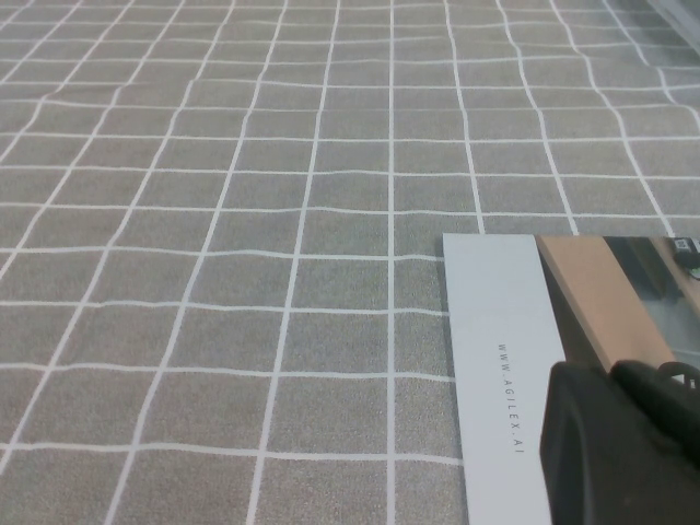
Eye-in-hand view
what is distance between point (164, 149) and point (328, 54)
Use millimetres. Just the number.
164
Depth reading at point (164, 149)? Use millimetres. Just the number.
435
Which is the more distant of point (172, 138) and point (249, 378)?
point (172, 138)
